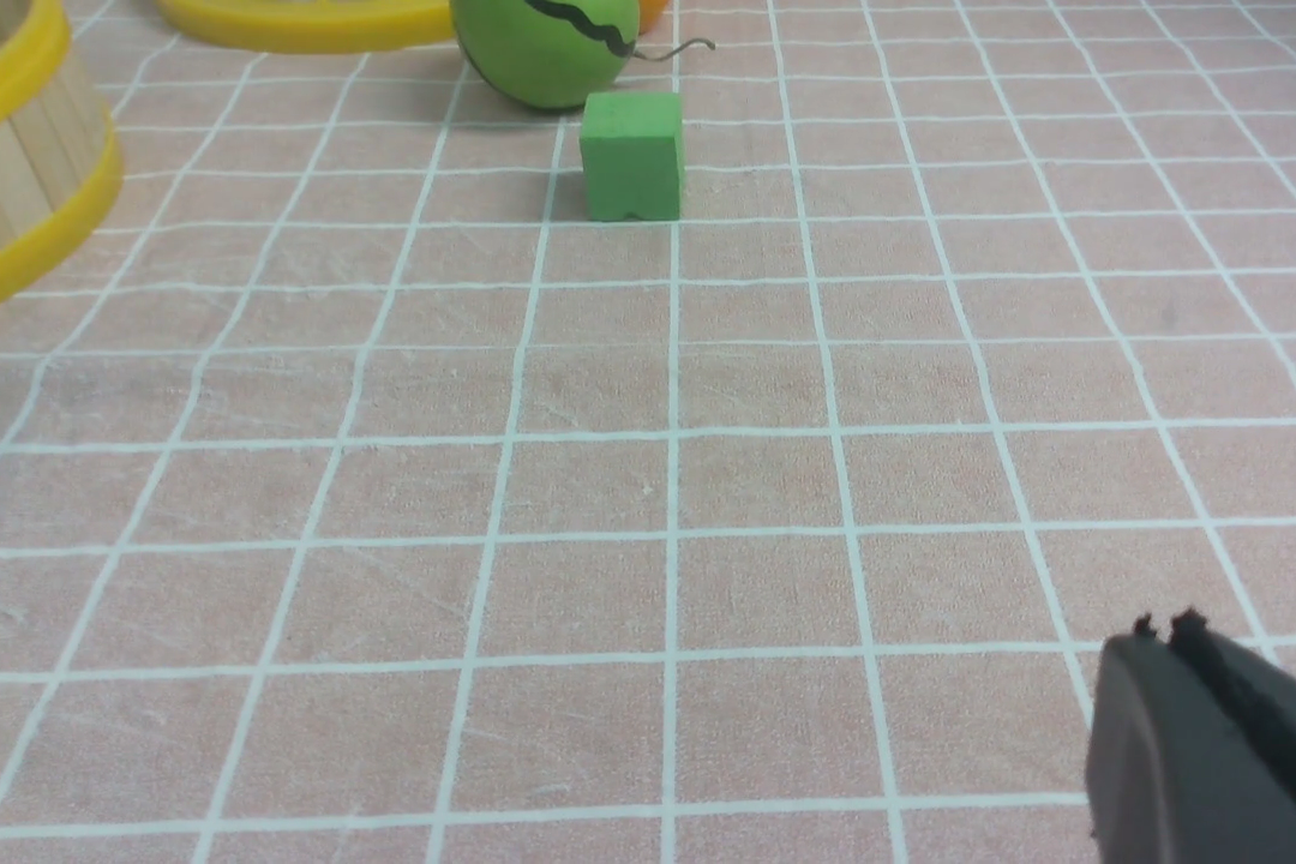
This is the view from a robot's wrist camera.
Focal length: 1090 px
Width of the green cube at 630,157 please. No need to be exact. Reply in plain English.
The green cube at 630,157 measures 0.04 m across.

what is distance of the green cube at 630,157 to the camera
No need to be exact. Reply in plain English.
Seen from the camera, the green cube at 630,157 lies at a depth of 0.39 m.

